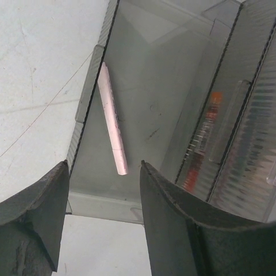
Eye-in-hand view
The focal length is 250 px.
### If the end effector travels 10 centimeters straight along where it's pointed, does it stop short of the red-orange pen seen at (202, 141)? (yes/no)
no

### remaining gripper advance to the pale pink stick seen at (112, 117) (centimeters)? Reply in plain English.
Around 10 centimeters to go.

### Lateral offset direction of the red-orange pen seen at (202, 141) relative to the TCP: left or right? Reply in plain English.
Confirmed: right.

